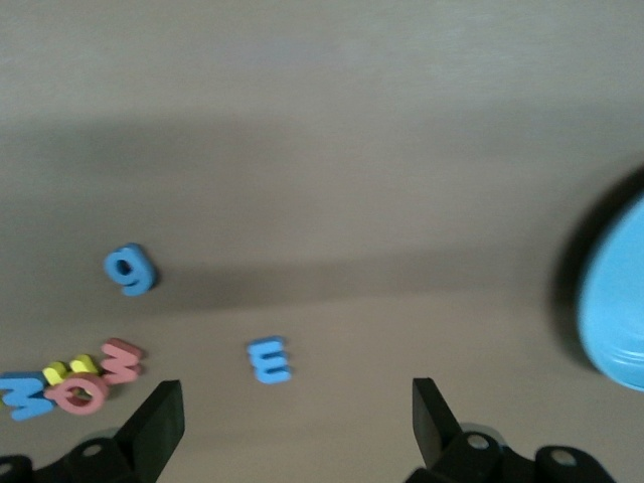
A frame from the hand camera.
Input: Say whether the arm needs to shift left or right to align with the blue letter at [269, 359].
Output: Easy: left.
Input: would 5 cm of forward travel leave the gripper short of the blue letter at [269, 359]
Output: yep
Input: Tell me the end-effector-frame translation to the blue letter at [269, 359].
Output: The gripper should go 2.9 cm left, 4.1 cm down and 12.1 cm forward.
